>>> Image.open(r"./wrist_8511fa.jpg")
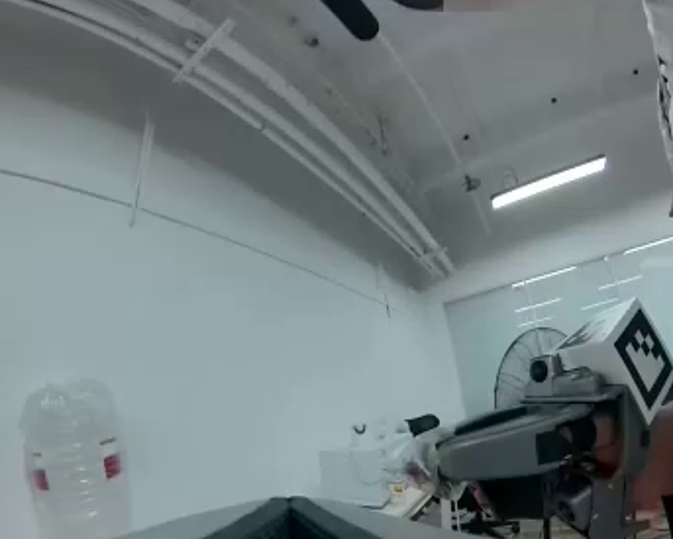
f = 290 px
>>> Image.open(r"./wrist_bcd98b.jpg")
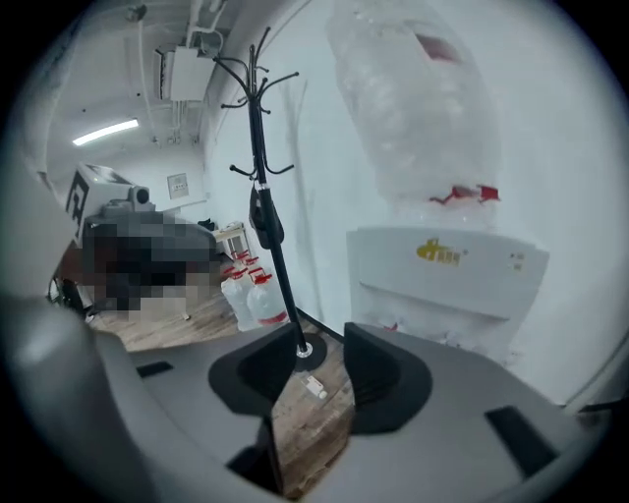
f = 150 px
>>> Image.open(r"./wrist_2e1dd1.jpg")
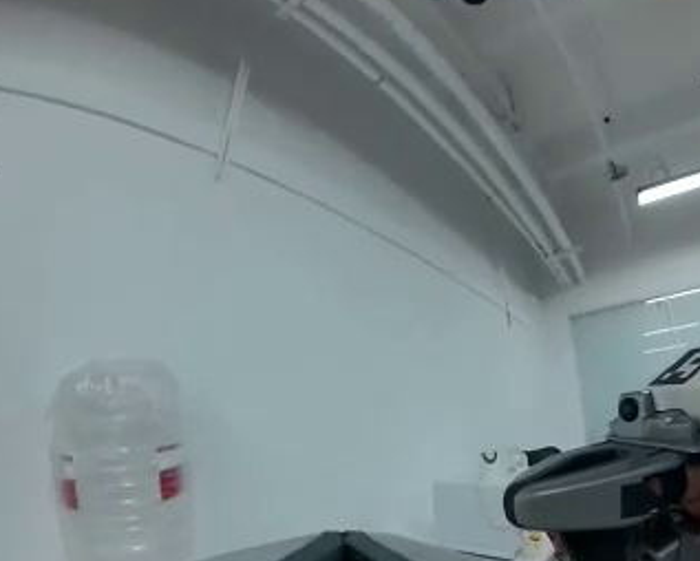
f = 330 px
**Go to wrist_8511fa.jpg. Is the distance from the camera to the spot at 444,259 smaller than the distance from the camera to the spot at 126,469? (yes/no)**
no

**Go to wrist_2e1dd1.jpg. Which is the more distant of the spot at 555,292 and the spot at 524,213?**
spot at 555,292

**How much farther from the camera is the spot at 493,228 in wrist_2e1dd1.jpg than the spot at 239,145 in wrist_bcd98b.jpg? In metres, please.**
1.81

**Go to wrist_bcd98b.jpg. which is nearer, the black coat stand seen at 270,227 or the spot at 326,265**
black coat stand seen at 270,227

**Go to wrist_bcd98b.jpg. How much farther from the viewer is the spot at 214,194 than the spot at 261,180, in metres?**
1.87

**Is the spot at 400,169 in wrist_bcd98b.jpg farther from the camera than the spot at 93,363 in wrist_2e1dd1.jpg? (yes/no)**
no

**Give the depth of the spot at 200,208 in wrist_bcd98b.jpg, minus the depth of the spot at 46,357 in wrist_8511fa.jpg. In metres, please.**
2.52

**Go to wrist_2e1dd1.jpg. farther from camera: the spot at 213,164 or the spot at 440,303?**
spot at 440,303

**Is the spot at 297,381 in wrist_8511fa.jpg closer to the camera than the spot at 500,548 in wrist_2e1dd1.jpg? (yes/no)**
no

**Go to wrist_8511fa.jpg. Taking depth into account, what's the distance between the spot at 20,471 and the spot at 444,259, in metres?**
3.80

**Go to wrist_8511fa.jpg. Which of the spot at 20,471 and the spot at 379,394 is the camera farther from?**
spot at 379,394

